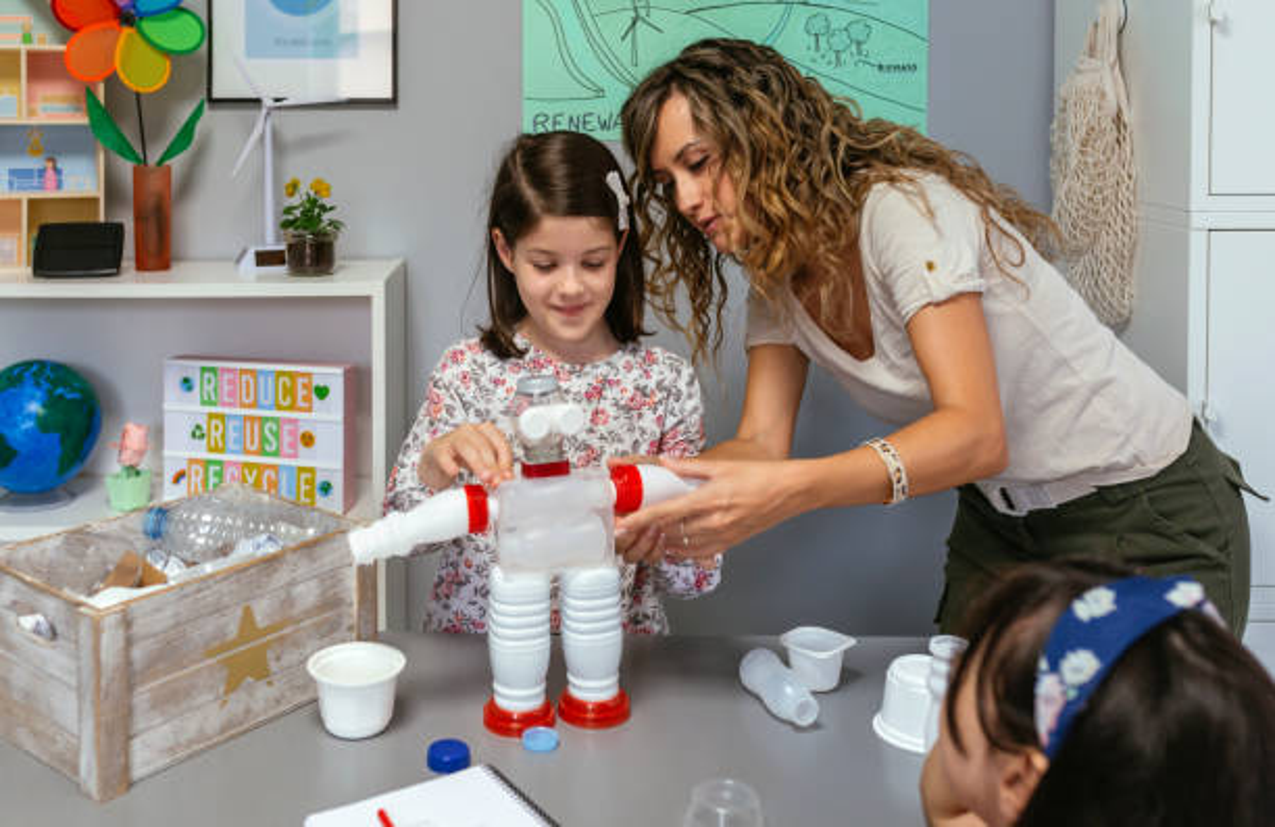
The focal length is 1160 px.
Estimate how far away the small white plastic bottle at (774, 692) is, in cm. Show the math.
Opposite edges: (744, 654), (813, 725)
Real size ≈ 10.1 cm
Size in the image = √((813 - 744)² + (725 - 654)²) = 99 px
Depth = focal length × real size / size in the image = 1160 × 10.1 / 99 = 118.3 cm
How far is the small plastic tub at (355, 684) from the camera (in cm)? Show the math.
Opposite edges: (305, 667), (406, 667)
Real size ≈ 9.7 cm
Size in the image = 406 - 305 = 101 px
Depth = focal length × real size / size in the image = 1160 × 9.7 / 101 = 111.4 cm
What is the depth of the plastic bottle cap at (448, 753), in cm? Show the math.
Opposite edges: (425, 757), (471, 757)
Real size ≈ 4.2 cm
Size in the image = 471 - 425 = 46 px
Depth = focal length × real size / size in the image = 1160 × 4.2 / 46 = 105.9 cm
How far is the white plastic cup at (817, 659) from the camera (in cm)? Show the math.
Opposite edges: (779, 642), (856, 642)
Real size ≈ 8.2 cm
Size in the image = 856 - 779 = 77 px
Depth = focal length × real size / size in the image = 1160 × 8.2 / 77 = 123.5 cm
